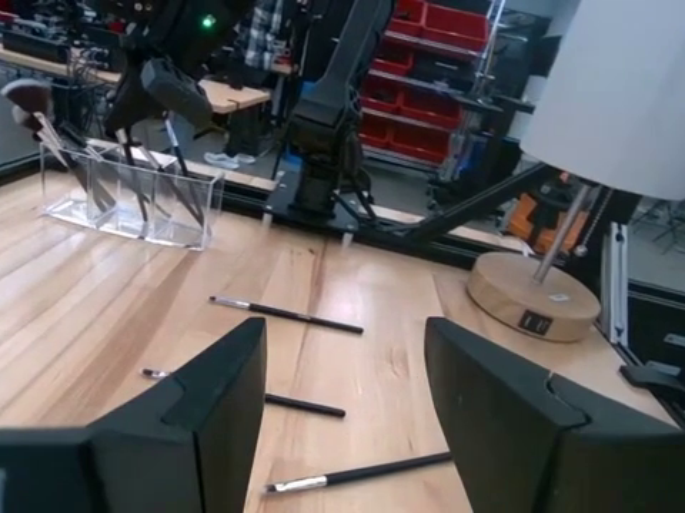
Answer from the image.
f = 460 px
**How far do you reckon the spot at column 159, row 70 is from the spot at column 324, row 37?
A: 10.41 m B: 3.44 m C: 18.11 m D: 5.99 m**
B

**What's the depth to the spot at column 530, row 59?
A: 8.13 m B: 3.64 m C: 2.43 m D: 5.44 m**
B

**Depth order question: does the spot at column 672, row 267 come after the spot at column 166, row 244 going away from the camera?
A: No B: Yes**
B

**Find which of the spot at column 540, row 109 and the spot at column 159, row 70 lies farther from the camera.
A: the spot at column 540, row 109 B: the spot at column 159, row 70**
A

**Distance of the spot at column 488, row 123 from the lens?
A: 2.29 m B: 3.69 m**
B

**Let me know the depth of the spot at column 324, row 37.
A: 6.39 m B: 3.44 m C: 1.85 m D: 11.87 m**
B

